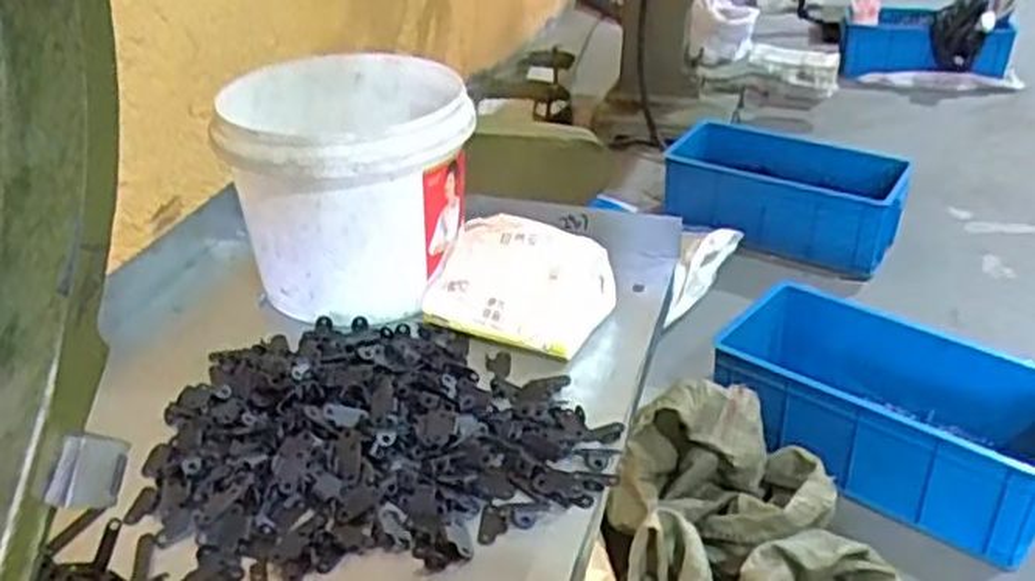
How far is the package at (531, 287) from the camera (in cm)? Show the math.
Edges: (448, 259), (613, 310)
Actual size ≈ 12.4 cm
Size in pixels = sqrt((613 - 448)^2 + (310 - 259)^2) = 173 px
Focal length ≈ 930 px
Depth = focal length * actual size / size in pixels = 930 * 12.4 / 173 = 66.7 cm
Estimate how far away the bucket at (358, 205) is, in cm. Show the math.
Edges: (342, 53), (342, 322)
Actual size ≈ 20.7 cm
Size in pixels = 322 - 53 = 269 px
Depth = focal length * actual size / size in pixels = 930 * 20.7 / 269 = 71.6 cm
